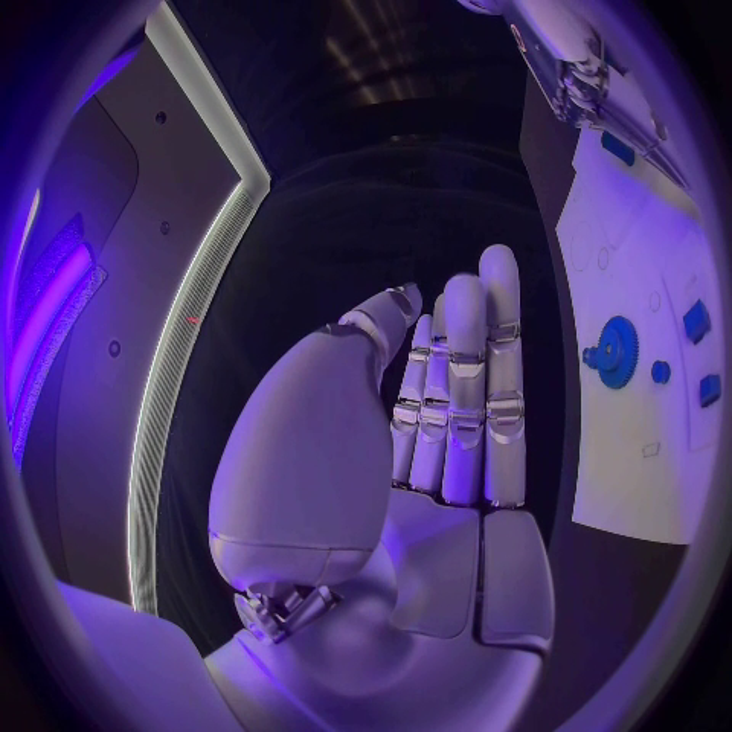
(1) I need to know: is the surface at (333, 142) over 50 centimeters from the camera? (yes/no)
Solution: yes
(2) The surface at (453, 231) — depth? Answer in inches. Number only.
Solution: 23.2
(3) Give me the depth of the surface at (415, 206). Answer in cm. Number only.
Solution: 66.3
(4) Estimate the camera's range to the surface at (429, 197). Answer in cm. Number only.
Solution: 65.5
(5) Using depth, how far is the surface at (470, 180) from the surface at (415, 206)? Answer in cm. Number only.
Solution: 24.8
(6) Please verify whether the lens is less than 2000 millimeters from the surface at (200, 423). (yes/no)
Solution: yes
